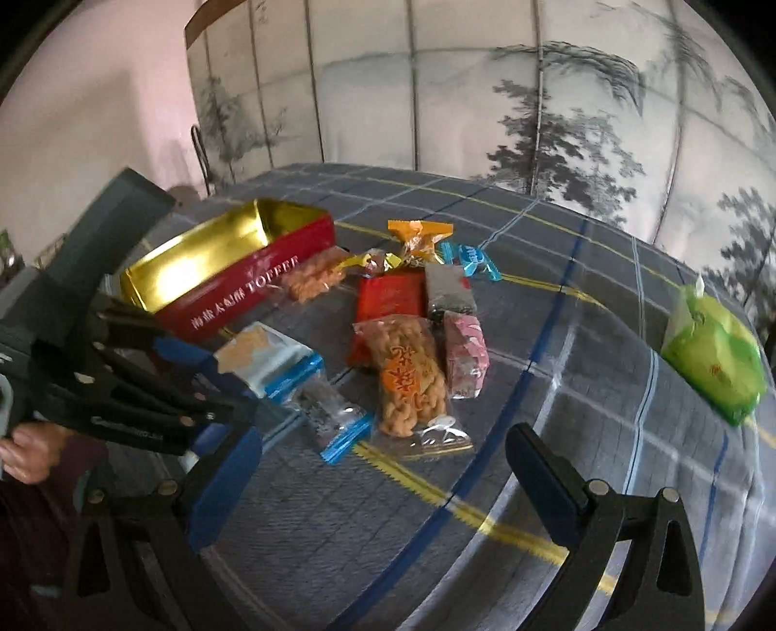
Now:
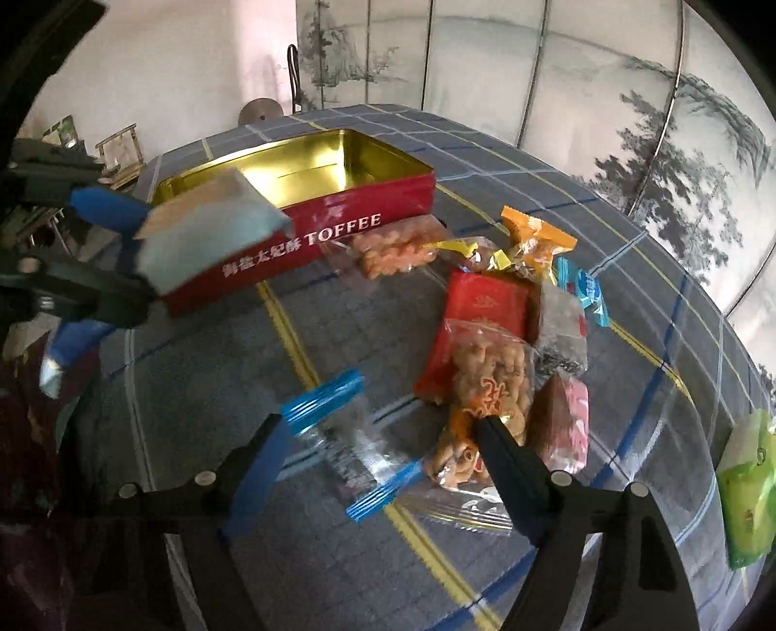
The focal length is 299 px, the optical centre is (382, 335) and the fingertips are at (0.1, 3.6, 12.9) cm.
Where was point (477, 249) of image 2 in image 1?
[371, 259]
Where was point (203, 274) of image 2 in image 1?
[178, 331]
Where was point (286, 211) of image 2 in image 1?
[226, 272]
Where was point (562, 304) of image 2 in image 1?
[445, 273]
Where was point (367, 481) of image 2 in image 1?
[332, 427]
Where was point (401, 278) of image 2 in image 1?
[324, 296]
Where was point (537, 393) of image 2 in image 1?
[438, 342]
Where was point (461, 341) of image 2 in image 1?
[368, 333]
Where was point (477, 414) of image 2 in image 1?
[397, 371]
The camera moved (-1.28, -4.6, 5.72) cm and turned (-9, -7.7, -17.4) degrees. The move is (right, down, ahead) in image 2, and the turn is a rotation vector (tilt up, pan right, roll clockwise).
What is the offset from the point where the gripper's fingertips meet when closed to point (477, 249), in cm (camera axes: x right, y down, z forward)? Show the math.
Match in image 1: (371, 259)
Lens distortion: small
With the camera's turn undone = (371, 259) rotated by (9, 7.7, 17.4) degrees = (443, 213)
Parallax in y = 213 - 249 = -36 px
Pixels from centre = 213 - 335 = -122 px
Depth = (focal length × move down - pixels from centre × move ahead) / parallax = (299 × (-4.6) - (-122) × 5.72) / (-36) = (-1375.4 - (-697.84)) / (-36) = -677.56 / (-36) = 18.8 cm
Right of the camera ≈ 6.4 cm
Down from the camera ≈ -5.8 cm
From the fingertips = (right, down, depth) - fingertips = (6.4, -5.8, 18.8) - (0.1, 3.6, 12.9) = (6.3, -9.4, 5.9) cm
Would closing now pinch that exact spot? no
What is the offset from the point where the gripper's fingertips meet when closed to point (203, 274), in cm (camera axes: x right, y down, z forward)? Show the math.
Match in image 1: (178, 331)
Lens distortion: too large to triangulate
Depth by eye ≈ 16.8 cm
Right of the camera ≈ -11.7 cm
Down from the camera ≈ -4.0 cm
From the fingertips = (right, down, depth) - fingertips = (-11.7, -4.0, 16.8) - (0.1, 3.6, 12.9) = (-11.8, -7.6, 3.9) cm
Would closing now pinch that exact spot? no
